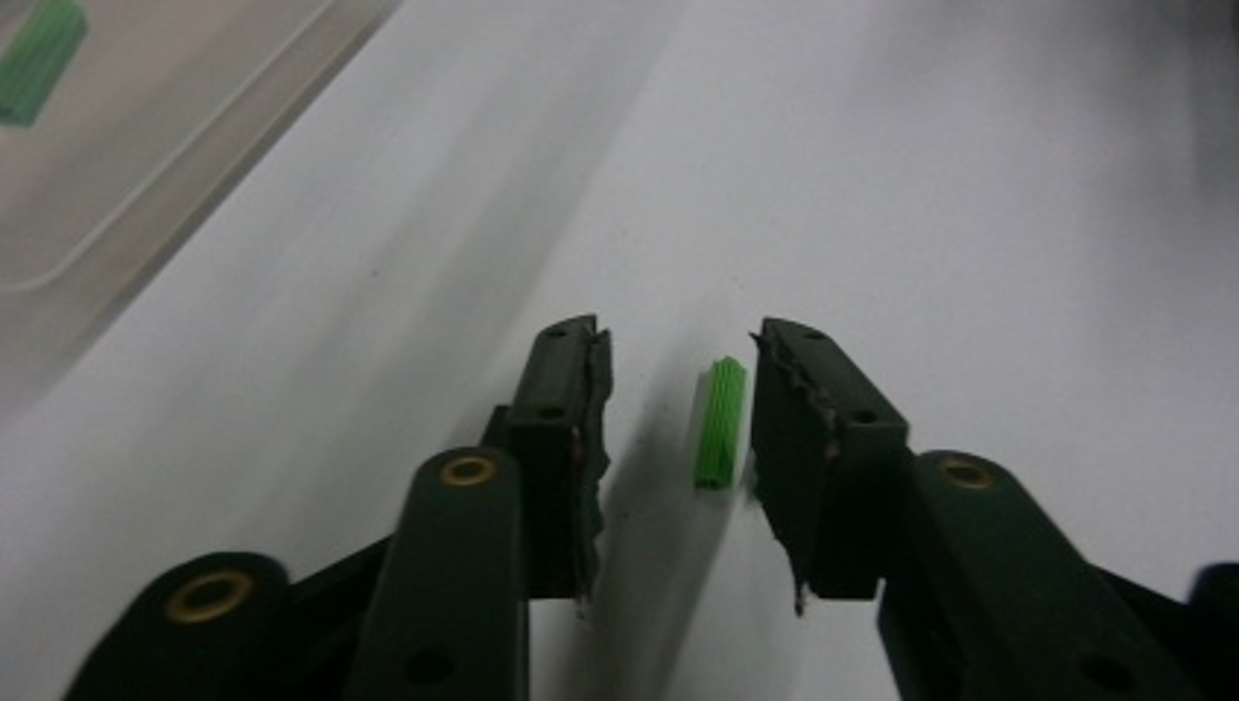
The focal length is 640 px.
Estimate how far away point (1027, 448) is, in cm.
13.0
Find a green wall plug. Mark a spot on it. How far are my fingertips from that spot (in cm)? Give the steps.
Where the fingertips would meet: pixel (673, 393), depth ~ 11.4 cm
Green wall plug: pixel (720, 422), depth ~ 12.0 cm
Forward = object depth - fingertip depth = 12.0 - 11.4 = 0.6 cm
Right of the fingertips ~ 0.9 cm
Down from the fingertips ~ 0.6 cm
Straight-line distance = sqrt(forward**2 + right**2 + down**2) = sqrt(0.6**2 + 0.9**2 + 0.6**2) = 1.2 cm
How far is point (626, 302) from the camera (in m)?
0.131
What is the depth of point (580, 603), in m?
0.101
